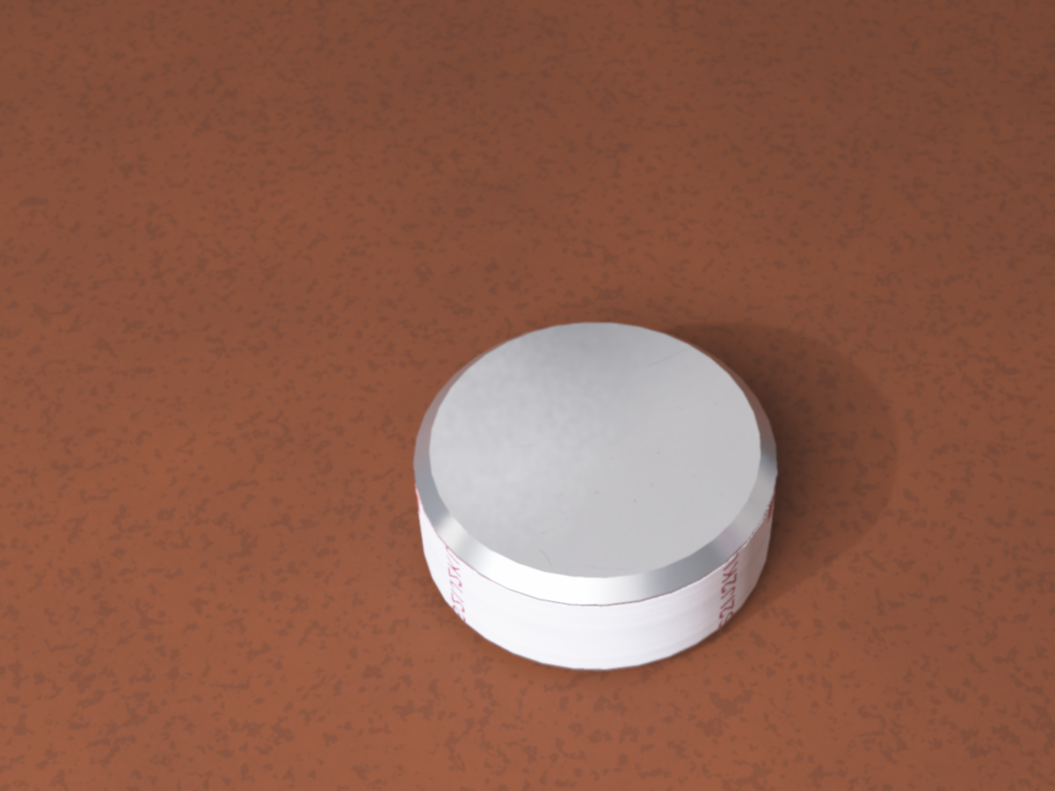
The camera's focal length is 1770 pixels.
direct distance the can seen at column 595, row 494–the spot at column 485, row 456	2.8 centimetres
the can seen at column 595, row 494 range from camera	40.1 centimetres
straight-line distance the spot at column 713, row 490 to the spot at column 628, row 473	2.0 centimetres
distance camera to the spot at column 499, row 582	39.1 centimetres
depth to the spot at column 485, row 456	40.9 centimetres
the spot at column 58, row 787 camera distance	39.6 centimetres
